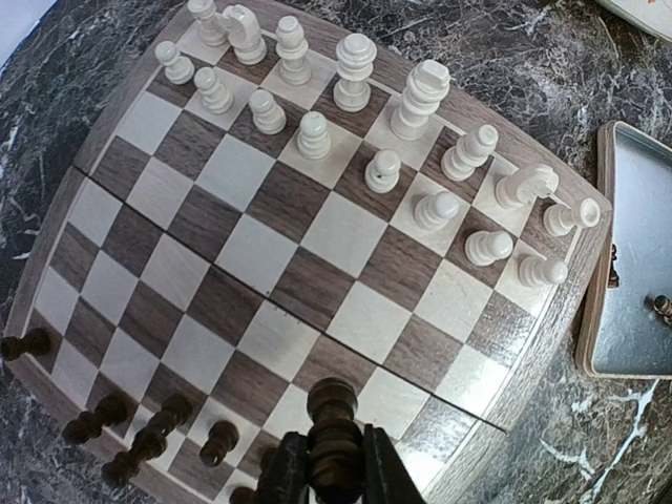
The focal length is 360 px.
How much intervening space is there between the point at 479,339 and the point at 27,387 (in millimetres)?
272

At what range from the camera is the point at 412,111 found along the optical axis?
13.8cm

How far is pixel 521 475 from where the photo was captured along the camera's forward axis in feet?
0.593

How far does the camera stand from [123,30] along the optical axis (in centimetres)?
20.2

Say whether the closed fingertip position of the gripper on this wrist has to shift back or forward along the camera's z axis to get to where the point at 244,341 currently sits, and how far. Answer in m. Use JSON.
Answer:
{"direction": "forward", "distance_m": 0.072}

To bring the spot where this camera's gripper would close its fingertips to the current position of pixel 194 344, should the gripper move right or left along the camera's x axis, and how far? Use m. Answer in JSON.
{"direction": "left", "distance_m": 0.067}

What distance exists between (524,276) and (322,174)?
4.31 inches

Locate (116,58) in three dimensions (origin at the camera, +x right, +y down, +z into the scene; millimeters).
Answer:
(-151, -139, 201)

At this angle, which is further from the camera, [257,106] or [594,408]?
[594,408]

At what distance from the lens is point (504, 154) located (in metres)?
0.166

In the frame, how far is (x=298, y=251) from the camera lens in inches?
6.52

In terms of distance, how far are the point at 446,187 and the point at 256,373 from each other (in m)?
0.127

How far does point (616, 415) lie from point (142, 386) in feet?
1.008

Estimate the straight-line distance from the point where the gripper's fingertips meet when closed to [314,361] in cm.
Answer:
7.1

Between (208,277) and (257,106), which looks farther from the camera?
(208,277)

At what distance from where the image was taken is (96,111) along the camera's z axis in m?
0.199

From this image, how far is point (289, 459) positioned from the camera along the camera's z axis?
0.240ft

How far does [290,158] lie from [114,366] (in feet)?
0.474

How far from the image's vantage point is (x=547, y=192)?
0.133 m

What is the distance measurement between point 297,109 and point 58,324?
18.2 cm

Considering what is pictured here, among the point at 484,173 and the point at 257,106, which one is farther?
the point at 484,173

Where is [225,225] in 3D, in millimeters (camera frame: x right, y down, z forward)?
(-49, -13, 167)

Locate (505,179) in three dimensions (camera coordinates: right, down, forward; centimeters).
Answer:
(8.6, -3.6, 15.7)

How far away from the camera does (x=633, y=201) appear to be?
0.610 feet

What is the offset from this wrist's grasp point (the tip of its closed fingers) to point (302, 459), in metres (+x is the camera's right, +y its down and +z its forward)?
(-0.008, -0.006, -0.018)
